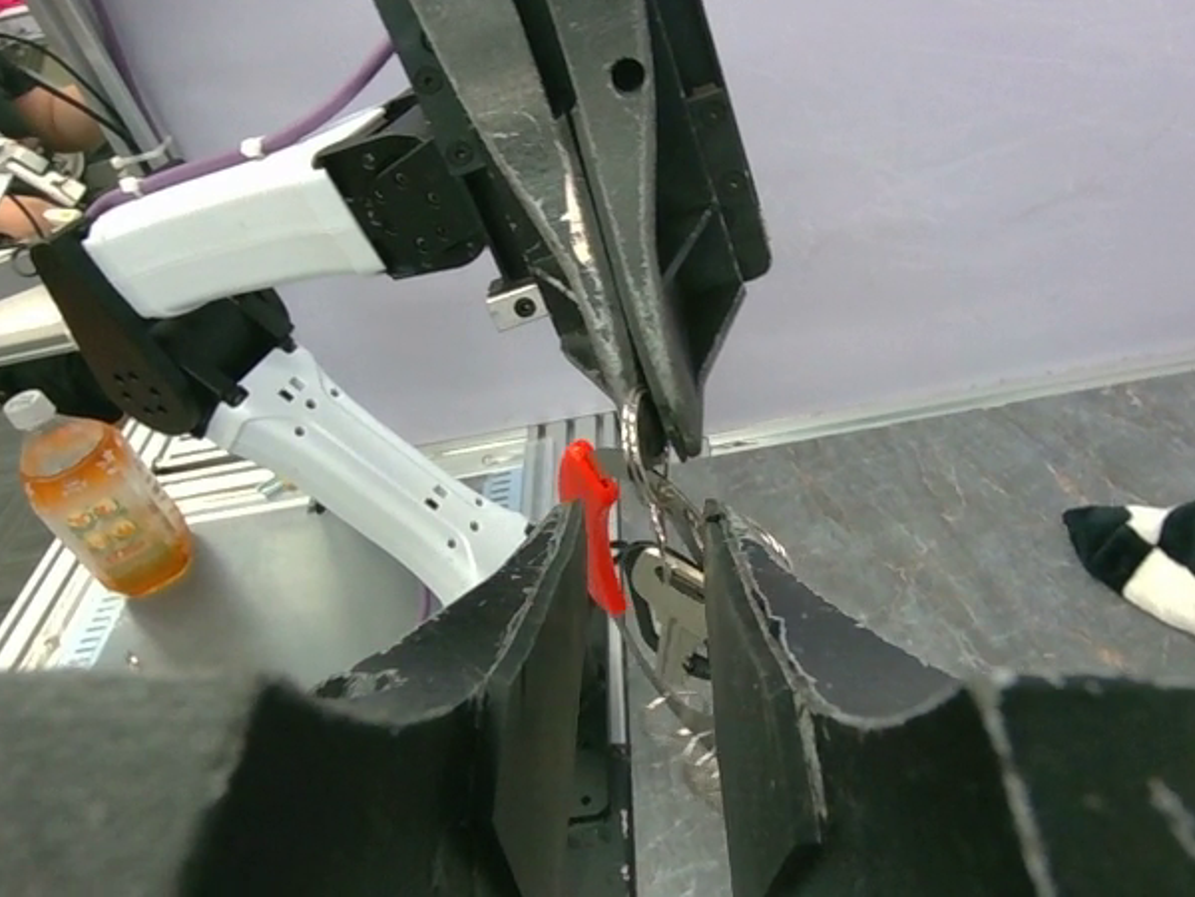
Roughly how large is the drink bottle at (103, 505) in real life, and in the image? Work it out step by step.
Physical size ≈ 20.7 cm
Edges: (17, 395), (166, 585)
Apparent size = √((166 − 17)² + (585 − 395)²) = 241 px
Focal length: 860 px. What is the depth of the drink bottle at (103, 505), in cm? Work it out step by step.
Depth = focal length × physical size ÷ apparent size = 860 × 20.7 ÷ 241 = 73.9 cm
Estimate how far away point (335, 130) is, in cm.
34.6
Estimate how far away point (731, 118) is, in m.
0.213
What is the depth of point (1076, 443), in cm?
73.0
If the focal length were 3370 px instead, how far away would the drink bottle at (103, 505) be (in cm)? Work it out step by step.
Depth = focal length × physical size ÷ apparent size = 3370 × 20.7 ÷ 241 = 289.5 cm
